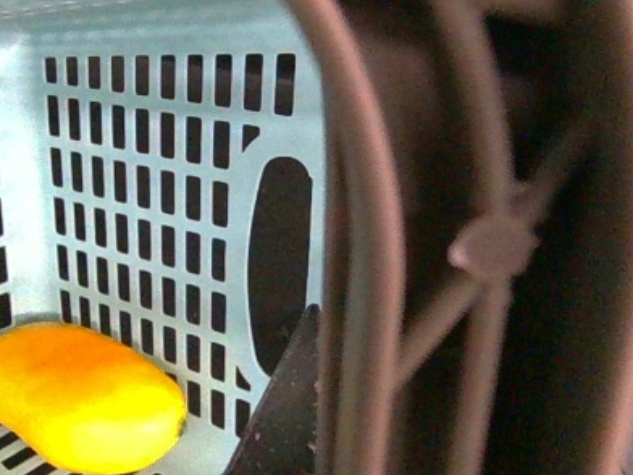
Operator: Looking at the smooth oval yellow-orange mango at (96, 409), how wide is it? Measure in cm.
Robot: That'd be about 6.1cm.
